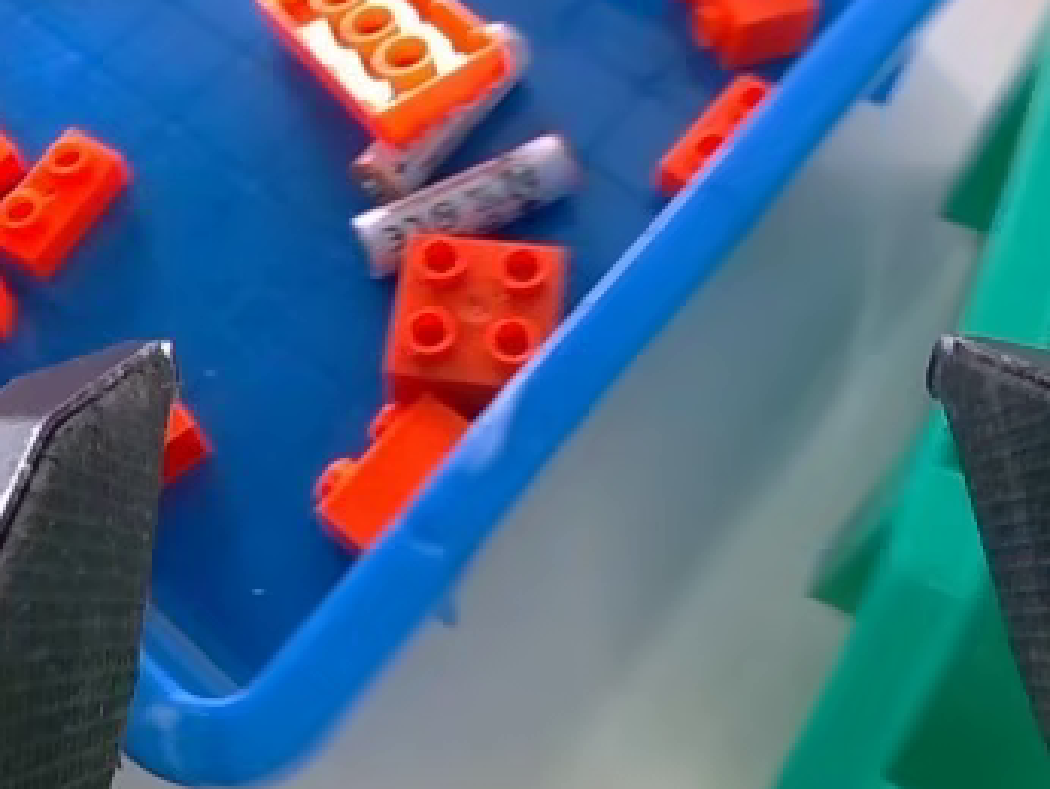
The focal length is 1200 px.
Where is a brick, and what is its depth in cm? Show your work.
Pixel: (474, 311)
Edges: (465, 410), (484, 241)
Span in pixels = sqrt((484 - 465)**2 + (410 - 241)**2) = 170 px
True span ~ 3.3 cm
Depth = focal length * true span / span in pixels = 1200 * 3.3 / 170 = 23.3 cm
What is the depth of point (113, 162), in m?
0.253
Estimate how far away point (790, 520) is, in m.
0.212
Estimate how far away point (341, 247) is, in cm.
24.7
